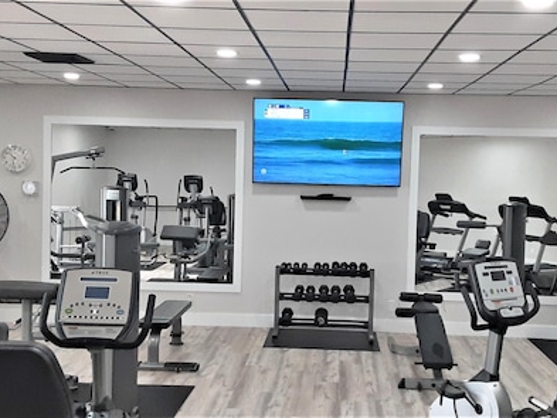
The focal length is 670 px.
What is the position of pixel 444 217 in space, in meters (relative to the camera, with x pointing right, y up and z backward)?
(1.86, -0.10, -7.46)

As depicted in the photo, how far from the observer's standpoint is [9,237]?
21.4 feet

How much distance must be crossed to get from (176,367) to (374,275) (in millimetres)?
2181

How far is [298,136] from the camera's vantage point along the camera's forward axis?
20.6 feet

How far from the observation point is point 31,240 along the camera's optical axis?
651cm

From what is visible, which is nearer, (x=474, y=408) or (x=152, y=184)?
(x=474, y=408)

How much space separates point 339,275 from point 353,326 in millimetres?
508

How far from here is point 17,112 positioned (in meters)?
6.47

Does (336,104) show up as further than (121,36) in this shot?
Yes

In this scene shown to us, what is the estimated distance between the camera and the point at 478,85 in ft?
18.0

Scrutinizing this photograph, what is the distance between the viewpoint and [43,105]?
21.2ft

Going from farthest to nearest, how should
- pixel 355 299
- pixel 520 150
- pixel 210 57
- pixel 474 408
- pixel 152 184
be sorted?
pixel 152 184
pixel 520 150
pixel 355 299
pixel 210 57
pixel 474 408

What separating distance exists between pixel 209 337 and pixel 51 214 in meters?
2.01

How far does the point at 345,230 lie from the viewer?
20.8ft

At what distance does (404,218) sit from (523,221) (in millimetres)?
1291

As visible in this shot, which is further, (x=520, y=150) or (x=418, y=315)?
(x=520, y=150)

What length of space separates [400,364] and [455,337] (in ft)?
3.99

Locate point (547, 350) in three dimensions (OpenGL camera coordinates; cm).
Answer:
(235, -124, -576)

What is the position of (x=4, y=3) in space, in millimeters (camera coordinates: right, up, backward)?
(-1285, 967, -3232)

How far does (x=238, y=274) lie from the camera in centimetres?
643

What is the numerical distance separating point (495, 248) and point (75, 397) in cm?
470

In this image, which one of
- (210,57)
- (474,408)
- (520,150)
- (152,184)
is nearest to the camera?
(474,408)

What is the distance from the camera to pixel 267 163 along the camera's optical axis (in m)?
6.31
